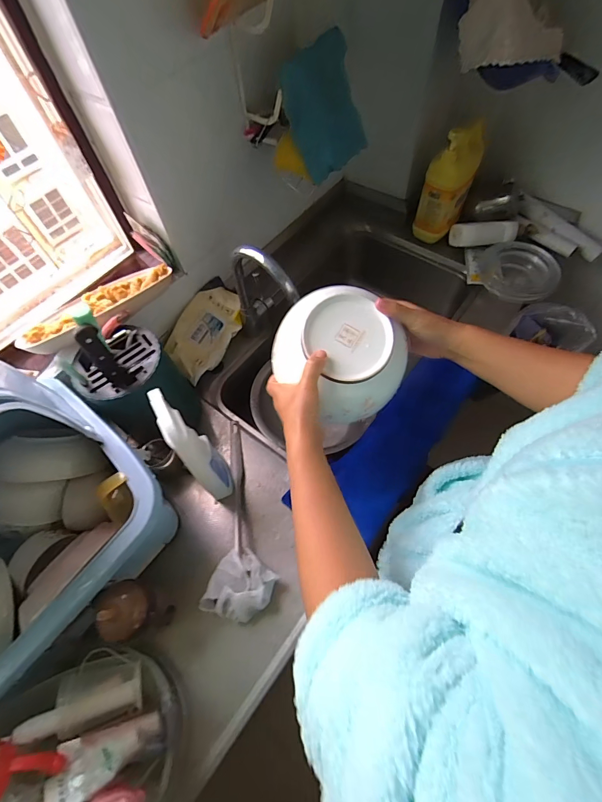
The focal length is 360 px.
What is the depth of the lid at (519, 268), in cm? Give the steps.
Edge pixels: (479, 272), (561, 272)
True size ≈ 20.3 cm
Size in the image = 561 − 479 = 82 px
Depth = focal length × true size ÷ size in the image = 360 × 20.3 ÷ 82 = 89.1 cm
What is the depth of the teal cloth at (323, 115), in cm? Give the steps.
Edge pixels: (310, 44), (338, 171)
True size ≈ 24.4 cm
Size in the image = √((338 − 310)² + (171 − 44)²) = 130 px
Depth = focal length × true size ÷ size in the image = 360 × 24.4 ÷ 130 = 67.6 cm
